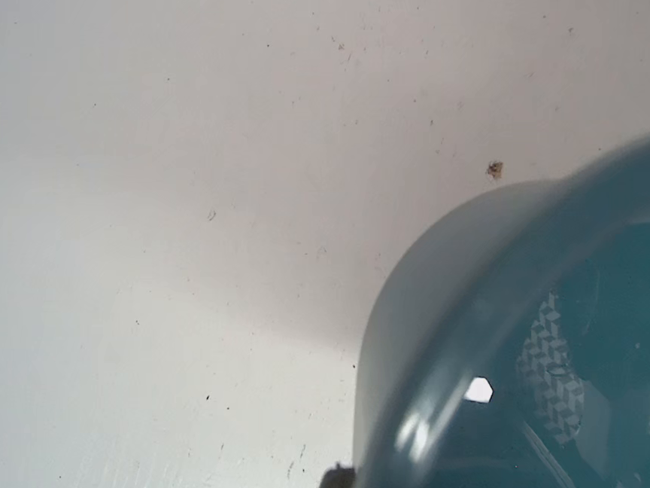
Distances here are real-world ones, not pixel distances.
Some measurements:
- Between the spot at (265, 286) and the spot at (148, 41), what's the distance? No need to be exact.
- 6 inches
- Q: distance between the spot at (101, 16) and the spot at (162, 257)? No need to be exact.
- 6 inches
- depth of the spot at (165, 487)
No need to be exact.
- 11 inches
